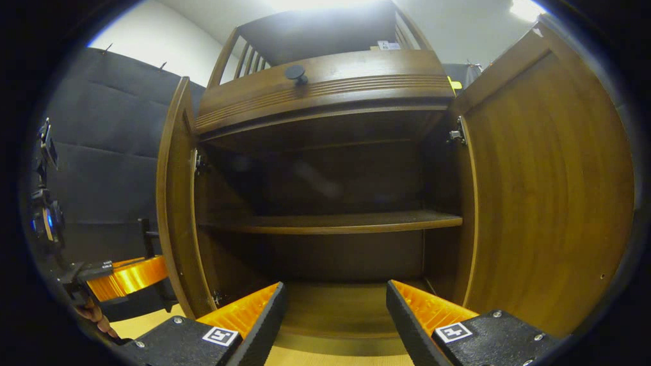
Point 406,320 appears at a camera distance of nine centimetres.
The distance from the camera to point 285,99 is thirty-six centimetres.
By my estimate, point 255,73 is thirty-nine centimetres from the camera.
Point 248,304 sits ten centimetres from the camera.
